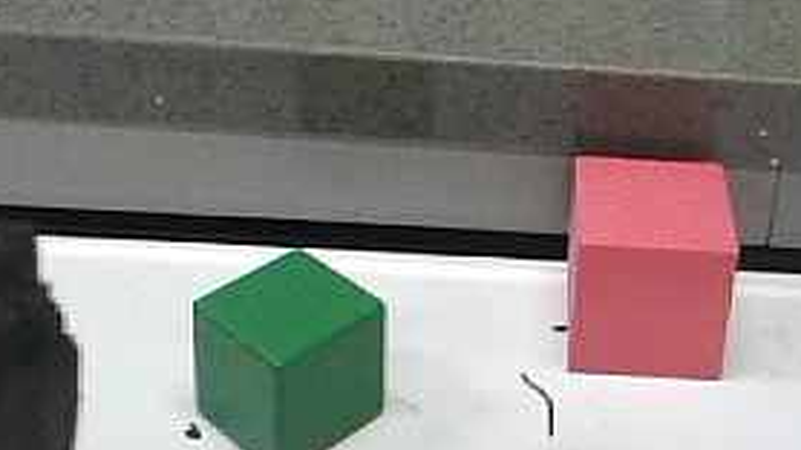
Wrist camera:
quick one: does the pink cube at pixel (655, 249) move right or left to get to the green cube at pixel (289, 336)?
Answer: left
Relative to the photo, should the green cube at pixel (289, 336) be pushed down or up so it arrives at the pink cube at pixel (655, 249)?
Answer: up
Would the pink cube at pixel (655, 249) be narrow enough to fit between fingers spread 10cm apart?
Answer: yes
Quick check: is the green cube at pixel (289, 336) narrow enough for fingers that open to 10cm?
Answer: yes
